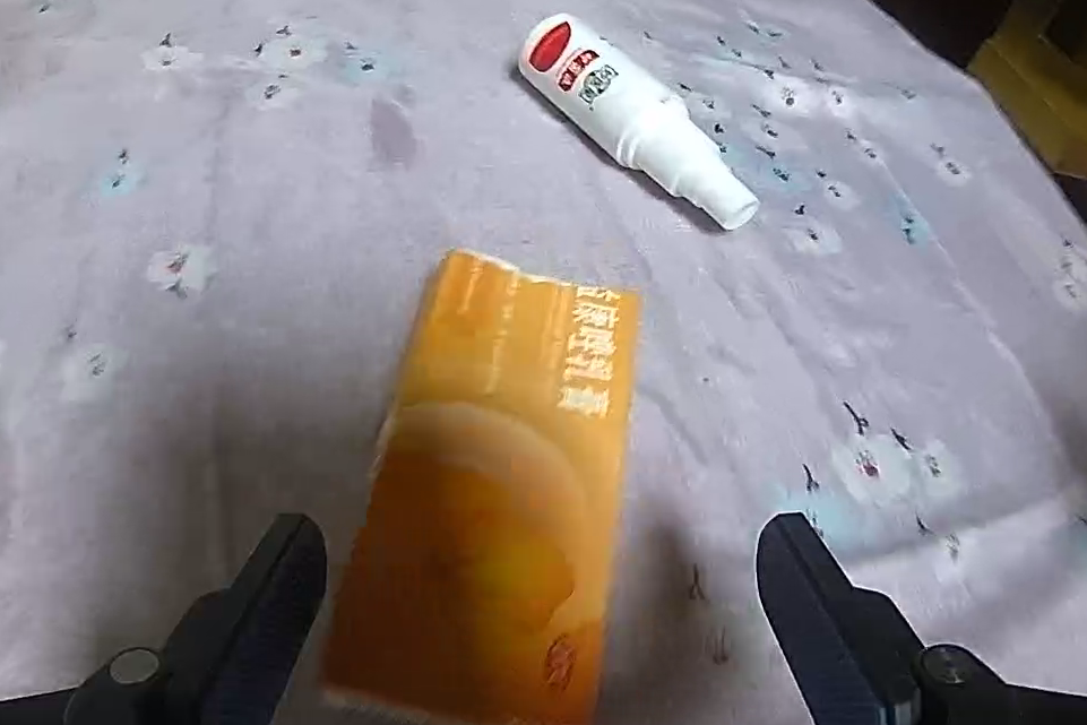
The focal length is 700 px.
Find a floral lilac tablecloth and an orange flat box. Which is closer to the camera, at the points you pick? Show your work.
Floral lilac tablecloth: pixel (96, 153), depth ≈ 19.2 cm
Orange flat box: pixel (486, 503), depth ≈ 12.6 cm
Depths: 12.6 < 19.2
Closer to the camera: orange flat box
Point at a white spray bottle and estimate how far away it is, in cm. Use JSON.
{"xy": [633, 119], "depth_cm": 20.8}
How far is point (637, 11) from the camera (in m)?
0.30
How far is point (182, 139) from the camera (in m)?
0.20
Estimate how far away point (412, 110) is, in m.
0.23
